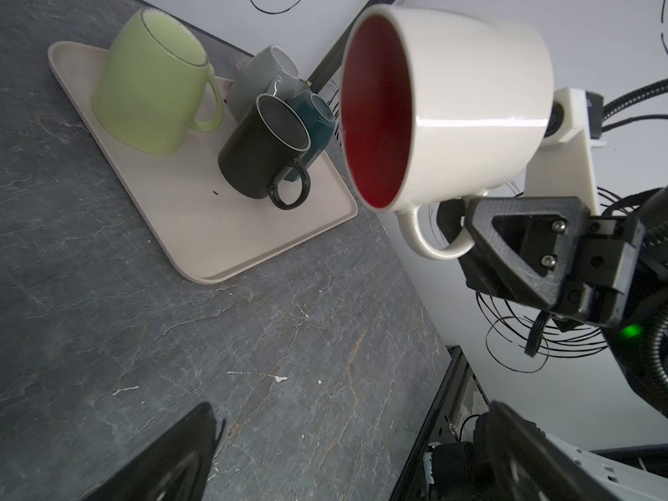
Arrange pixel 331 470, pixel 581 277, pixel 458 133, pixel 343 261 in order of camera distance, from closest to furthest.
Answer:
1. pixel 458 133
2. pixel 581 277
3. pixel 331 470
4. pixel 343 261

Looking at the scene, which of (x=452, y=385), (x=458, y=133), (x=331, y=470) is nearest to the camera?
(x=458, y=133)

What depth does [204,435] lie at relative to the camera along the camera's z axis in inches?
3.52

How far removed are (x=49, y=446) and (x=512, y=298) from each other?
311mm

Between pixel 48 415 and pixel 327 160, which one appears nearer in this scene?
pixel 48 415

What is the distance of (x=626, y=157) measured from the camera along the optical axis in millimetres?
445

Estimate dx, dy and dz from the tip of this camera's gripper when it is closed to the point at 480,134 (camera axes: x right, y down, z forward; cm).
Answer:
(5.8, -9.9, 2.4)

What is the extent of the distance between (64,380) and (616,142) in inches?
29.82

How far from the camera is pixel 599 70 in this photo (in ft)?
1.474

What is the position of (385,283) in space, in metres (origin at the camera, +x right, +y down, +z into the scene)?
(0.105, 0.062, 0.552)

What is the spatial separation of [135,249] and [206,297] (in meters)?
0.073

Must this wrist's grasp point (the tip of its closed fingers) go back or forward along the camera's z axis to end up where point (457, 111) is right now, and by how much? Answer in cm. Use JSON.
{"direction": "forward", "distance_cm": 1.8}

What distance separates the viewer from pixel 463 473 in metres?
0.340

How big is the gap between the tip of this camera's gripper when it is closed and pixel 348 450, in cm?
28.5

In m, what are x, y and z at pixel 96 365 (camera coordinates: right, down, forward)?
(-0.171, 0.078, 0.215)

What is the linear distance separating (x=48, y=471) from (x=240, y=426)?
0.398ft

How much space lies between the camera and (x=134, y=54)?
0.836 feet

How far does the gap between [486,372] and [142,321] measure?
67.3 centimetres

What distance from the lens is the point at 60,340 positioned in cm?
20.9

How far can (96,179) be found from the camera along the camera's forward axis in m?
0.272

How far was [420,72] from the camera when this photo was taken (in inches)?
4.22

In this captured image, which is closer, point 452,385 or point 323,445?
point 323,445

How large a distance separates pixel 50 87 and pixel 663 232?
20.41 inches

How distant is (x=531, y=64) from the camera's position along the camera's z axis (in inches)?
4.75

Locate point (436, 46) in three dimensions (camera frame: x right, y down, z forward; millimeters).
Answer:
(42, -77, 110)

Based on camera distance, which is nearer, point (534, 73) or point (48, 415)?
point (534, 73)

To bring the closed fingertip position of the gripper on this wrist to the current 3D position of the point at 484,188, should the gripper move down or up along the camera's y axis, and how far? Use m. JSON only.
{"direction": "up", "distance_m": 0.082}
